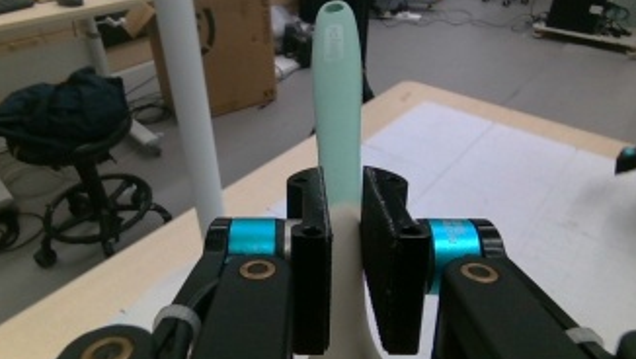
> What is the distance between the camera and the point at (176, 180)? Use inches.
Around 65.7 inches.
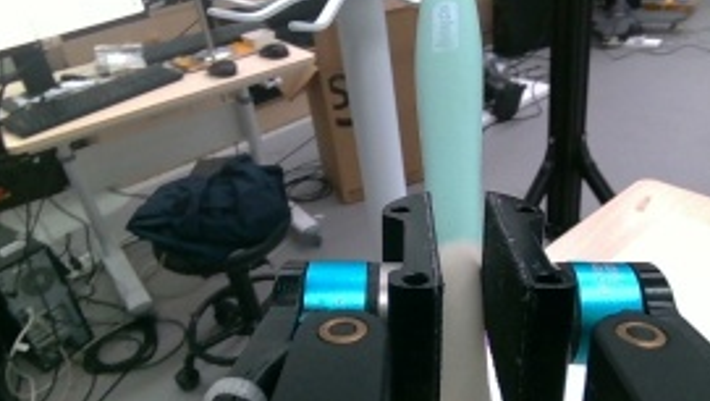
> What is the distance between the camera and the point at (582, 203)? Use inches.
Around 73.8 inches.
